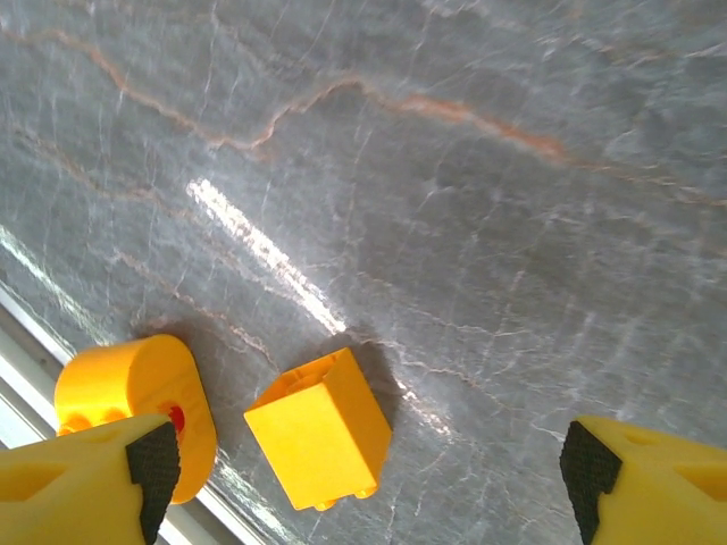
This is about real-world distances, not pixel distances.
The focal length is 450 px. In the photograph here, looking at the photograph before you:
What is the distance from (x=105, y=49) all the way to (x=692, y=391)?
240 mm

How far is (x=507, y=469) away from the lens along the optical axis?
16.3 centimetres

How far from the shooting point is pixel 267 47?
0.152 metres

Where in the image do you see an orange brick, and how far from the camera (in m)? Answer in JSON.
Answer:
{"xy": [319, 429], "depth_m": 0.140}

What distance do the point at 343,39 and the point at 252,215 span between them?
0.069m

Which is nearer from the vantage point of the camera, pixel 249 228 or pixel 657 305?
pixel 657 305

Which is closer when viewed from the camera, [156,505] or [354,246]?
[156,505]

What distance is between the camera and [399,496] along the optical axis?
0.175 metres

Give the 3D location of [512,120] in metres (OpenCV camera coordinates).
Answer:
(0.046, -0.047, 0.140)

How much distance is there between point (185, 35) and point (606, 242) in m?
0.161

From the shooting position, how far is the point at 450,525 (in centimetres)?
17.3

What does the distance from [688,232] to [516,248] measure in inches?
2.02

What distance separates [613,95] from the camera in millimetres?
133

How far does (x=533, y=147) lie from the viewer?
14.1 cm

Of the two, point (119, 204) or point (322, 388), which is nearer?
point (322, 388)

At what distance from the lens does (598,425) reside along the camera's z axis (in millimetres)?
83

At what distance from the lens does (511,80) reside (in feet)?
0.454

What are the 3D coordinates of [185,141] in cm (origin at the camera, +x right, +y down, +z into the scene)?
(-6.8, -4.8, 16.5)
